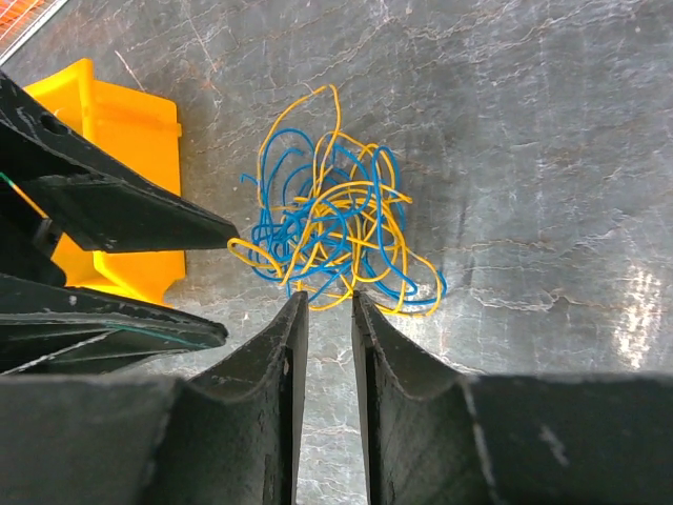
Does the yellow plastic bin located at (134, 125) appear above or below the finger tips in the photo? The yellow plastic bin located at (134, 125) appears above the finger tips in the photo.
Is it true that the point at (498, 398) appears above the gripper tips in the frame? No.
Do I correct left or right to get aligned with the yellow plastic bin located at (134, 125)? Left, as far as I can tell.
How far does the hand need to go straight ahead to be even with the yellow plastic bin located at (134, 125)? Still 7.2 in.
